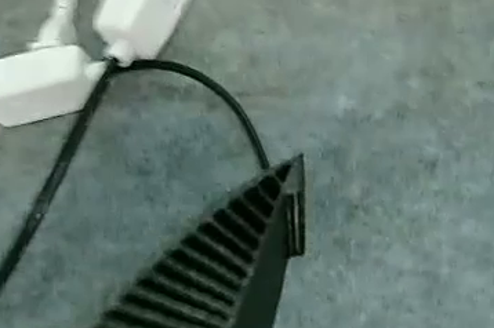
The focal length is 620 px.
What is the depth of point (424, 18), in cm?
26.3
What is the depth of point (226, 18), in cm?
28.7
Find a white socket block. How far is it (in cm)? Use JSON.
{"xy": [39, 84], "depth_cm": 26.2}
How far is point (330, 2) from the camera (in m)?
0.278
